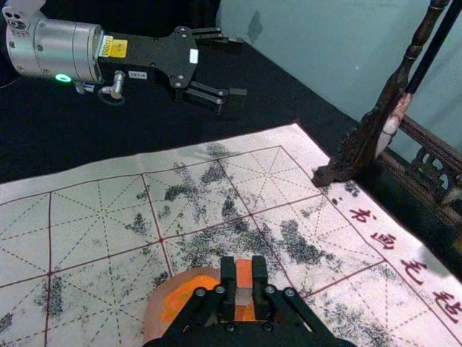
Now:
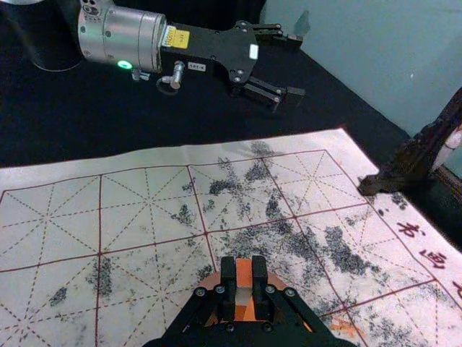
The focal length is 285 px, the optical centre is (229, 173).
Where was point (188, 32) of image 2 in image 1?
[125, 41]
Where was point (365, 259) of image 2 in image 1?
[320, 248]
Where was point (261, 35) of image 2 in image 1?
[201, 39]
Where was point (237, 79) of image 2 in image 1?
[178, 84]
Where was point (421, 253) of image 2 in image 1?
[372, 236]
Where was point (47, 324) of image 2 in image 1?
out of view
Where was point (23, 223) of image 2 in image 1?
out of view
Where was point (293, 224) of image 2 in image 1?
[249, 222]
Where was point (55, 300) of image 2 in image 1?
[1, 328]
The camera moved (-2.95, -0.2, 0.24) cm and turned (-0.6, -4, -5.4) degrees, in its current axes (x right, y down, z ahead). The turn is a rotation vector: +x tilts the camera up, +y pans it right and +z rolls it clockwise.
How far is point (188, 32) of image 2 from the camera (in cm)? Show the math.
Match in image 1: (125, 41)
Lens distortion: small
Corrected for the turn = (125, 41) rotated by (0.6, 4, 5.4) degrees = (159, 32)
Disparity in x = 159 - 188 = -29 px
Pixels from centre = 159 - 229 = -70 px
Depth = (focal length · move right - pixels from centre · move ahead) / disparity = (285 · (-2.95) - (-70) · 0.24) / (-29) = (-840.75 - (-16.8)) / (-29) = -823.95 / (-29) = 28.4 cm
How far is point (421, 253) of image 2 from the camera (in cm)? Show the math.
Match in image 1: (372, 236)
Lens distortion: small
Corrected for the turn = (372, 236) rotated by (0.6, 4, 5.4) degrees = (391, 250)
Disparity in x = 391 - 421 = -30 px
Pixels from centre = 391 - 229 = 162 px
Depth = (focal length · move right - pixels from centre · move ahead) / disparity = (285 · (-2.95) - 162 · 0.24) / (-30) = (-840.75 - 38.88) / (-30) = -879.63 / (-30) = 29.3 cm
